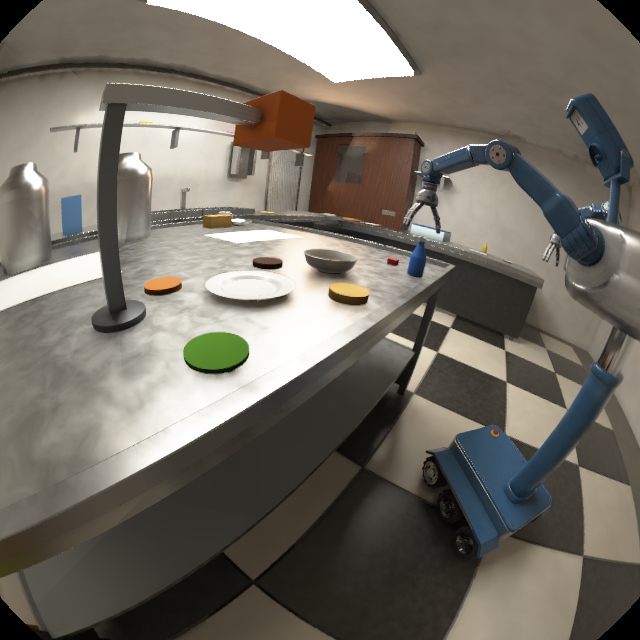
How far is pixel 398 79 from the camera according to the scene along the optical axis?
213.2cm

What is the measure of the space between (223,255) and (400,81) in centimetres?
344.2

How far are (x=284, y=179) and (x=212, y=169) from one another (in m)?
1.51

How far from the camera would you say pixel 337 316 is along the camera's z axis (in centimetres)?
52.1

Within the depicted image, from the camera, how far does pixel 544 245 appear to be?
2.89 m

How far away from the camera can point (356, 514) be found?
2.804 ft

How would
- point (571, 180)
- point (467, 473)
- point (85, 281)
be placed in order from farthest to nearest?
point (571, 180), point (467, 473), point (85, 281)

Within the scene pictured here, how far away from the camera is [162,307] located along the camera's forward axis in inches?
18.07

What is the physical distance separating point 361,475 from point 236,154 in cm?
411.5

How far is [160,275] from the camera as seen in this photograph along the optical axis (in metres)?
0.63

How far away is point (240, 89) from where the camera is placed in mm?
2671

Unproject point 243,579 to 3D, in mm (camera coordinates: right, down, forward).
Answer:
(-271, 920, 537)

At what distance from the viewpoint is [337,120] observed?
421.6 cm

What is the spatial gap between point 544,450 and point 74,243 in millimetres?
2636

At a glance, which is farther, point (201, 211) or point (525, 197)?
point (525, 197)

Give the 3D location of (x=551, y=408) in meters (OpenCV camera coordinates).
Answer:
(2.020, 0.772, 1.479)

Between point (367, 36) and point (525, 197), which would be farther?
point (525, 197)

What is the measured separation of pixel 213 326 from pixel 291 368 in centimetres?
20.1

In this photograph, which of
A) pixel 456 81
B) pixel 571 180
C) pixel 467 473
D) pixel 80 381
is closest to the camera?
pixel 80 381

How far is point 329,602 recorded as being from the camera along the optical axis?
0.49 metres

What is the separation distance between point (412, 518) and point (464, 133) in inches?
200.96

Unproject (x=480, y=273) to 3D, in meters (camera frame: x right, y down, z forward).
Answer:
(1.985, -0.575, 2.692)

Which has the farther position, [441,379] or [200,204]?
[200,204]
